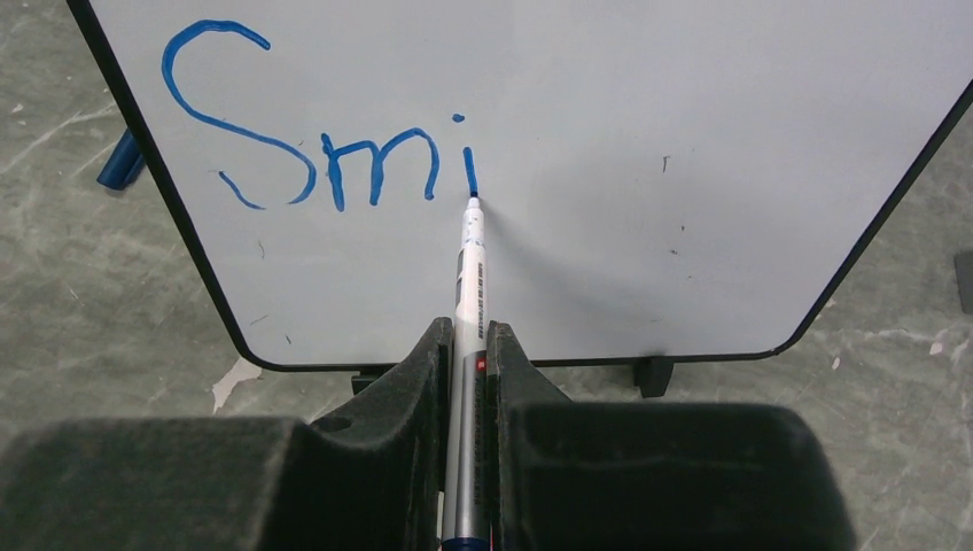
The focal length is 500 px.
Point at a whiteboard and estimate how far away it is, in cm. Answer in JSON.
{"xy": [694, 134], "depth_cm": 18.3}
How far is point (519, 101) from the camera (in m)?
0.17
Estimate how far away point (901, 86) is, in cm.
17.4
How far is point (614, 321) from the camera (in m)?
0.25
